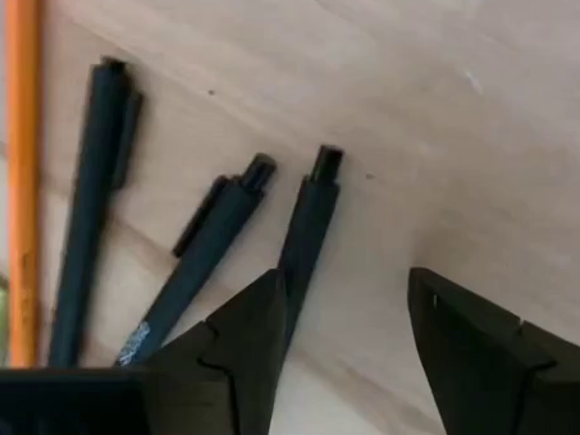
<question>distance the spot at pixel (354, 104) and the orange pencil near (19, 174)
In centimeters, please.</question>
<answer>10.4 cm</answer>
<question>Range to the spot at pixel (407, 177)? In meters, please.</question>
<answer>0.103 m</answer>
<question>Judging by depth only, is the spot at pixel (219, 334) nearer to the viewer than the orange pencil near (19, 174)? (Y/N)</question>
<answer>Y</answer>
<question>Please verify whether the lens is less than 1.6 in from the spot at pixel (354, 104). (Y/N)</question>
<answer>N</answer>
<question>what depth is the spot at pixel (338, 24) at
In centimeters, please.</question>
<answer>9.7 cm</answer>
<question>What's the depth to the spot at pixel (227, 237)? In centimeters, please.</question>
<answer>11.4 cm</answer>
